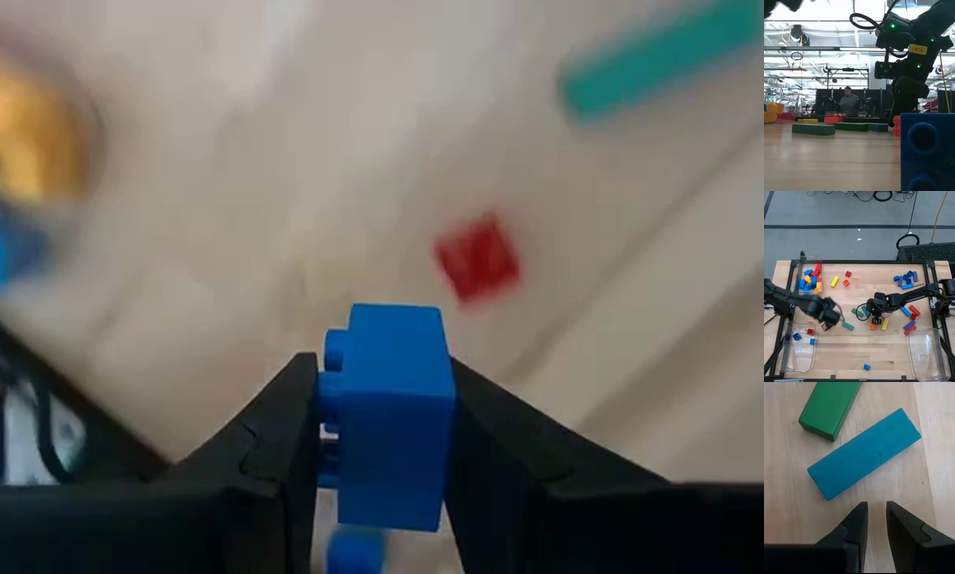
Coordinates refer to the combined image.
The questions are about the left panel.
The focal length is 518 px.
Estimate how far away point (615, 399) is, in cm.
25.9
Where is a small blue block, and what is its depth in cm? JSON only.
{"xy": [387, 410], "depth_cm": 8.4}
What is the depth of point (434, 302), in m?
0.27
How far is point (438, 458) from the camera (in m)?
0.09
